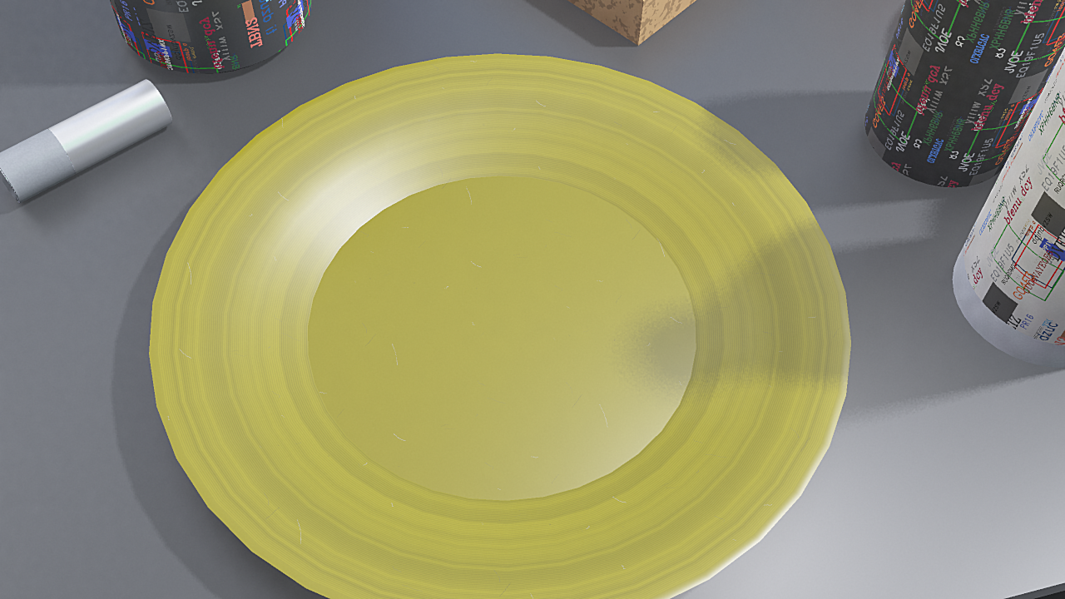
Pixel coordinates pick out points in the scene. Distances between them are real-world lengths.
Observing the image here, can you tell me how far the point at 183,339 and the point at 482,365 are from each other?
108 millimetres

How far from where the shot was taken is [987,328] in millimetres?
463

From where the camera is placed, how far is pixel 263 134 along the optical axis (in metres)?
0.492

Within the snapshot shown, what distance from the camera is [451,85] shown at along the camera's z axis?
51.5cm

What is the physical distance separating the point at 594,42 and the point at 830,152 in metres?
0.118

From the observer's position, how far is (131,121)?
501 mm

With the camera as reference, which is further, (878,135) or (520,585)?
(878,135)

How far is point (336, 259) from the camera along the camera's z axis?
1.568 feet

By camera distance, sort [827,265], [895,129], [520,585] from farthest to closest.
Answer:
[895,129] > [827,265] > [520,585]

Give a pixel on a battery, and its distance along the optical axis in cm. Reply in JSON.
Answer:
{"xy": [83, 140], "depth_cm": 49.2}

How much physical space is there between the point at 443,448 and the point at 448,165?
0.426 feet

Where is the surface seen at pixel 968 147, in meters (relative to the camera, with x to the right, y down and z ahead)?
(0.173, -0.060, 0.483)

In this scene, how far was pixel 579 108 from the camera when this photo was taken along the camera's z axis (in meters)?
0.512

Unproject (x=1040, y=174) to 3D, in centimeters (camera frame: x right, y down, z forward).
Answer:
(16.9, -4.2, 40.6)

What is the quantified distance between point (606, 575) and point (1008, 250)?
0.608 ft

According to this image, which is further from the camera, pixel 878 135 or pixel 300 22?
pixel 300 22

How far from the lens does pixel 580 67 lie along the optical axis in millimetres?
517

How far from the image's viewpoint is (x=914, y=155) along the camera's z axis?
49.5cm
